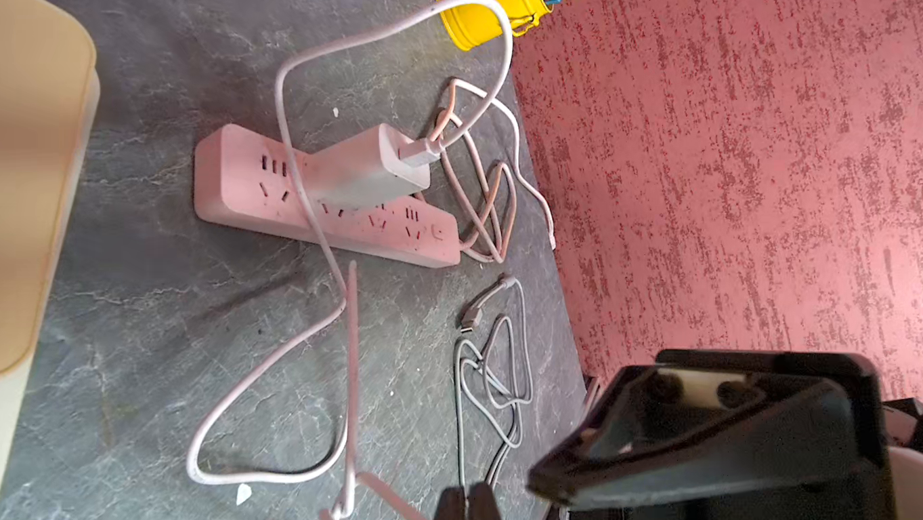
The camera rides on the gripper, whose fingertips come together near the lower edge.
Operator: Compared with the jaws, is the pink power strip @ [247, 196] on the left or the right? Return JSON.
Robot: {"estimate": "left"}
